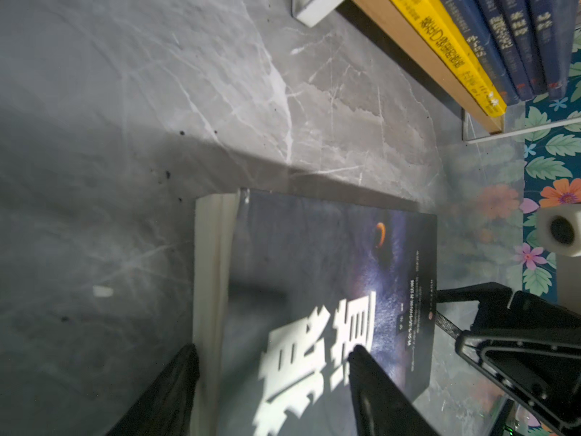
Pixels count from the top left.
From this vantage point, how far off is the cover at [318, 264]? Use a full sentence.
From the lens, the cover at [318, 264] is about 10.6 centimeters away.
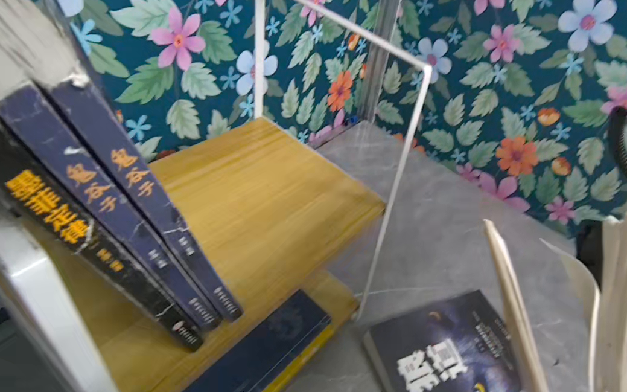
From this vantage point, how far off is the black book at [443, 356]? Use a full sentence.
From the lens, the black book at [443, 356] is about 52.5 centimeters away.
